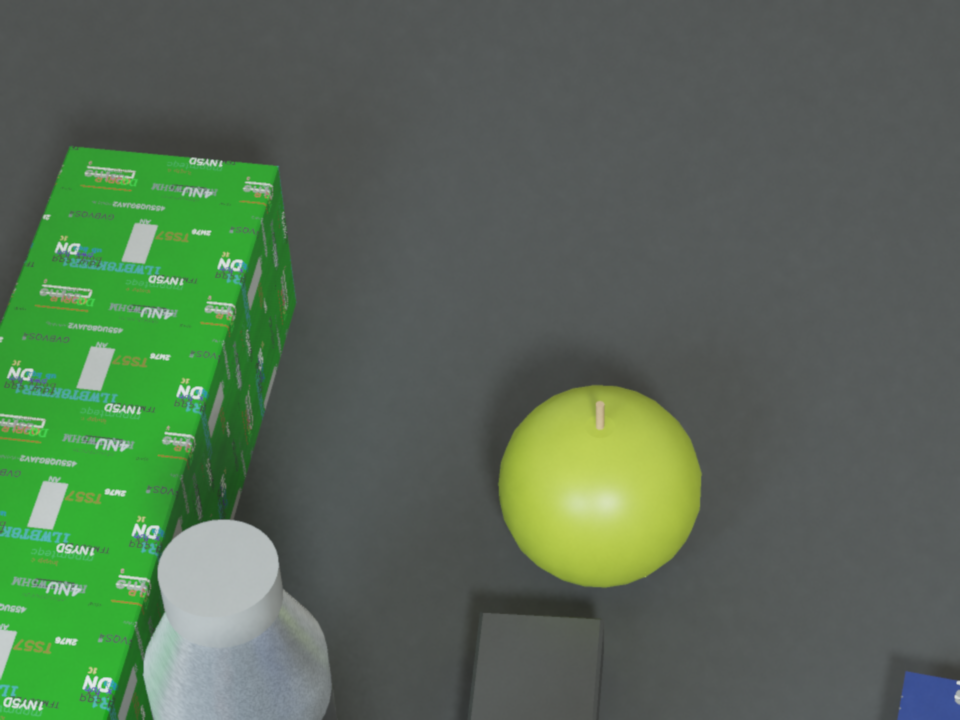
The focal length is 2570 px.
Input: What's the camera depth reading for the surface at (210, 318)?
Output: ~782 millimetres
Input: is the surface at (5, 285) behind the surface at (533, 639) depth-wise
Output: yes
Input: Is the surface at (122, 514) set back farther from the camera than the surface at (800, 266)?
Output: no
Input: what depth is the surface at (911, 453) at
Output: ~823 millimetres
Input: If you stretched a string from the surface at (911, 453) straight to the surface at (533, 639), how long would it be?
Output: ~149 millimetres
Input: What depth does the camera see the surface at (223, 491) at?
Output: ~797 millimetres
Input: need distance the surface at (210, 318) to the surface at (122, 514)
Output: ~77 millimetres
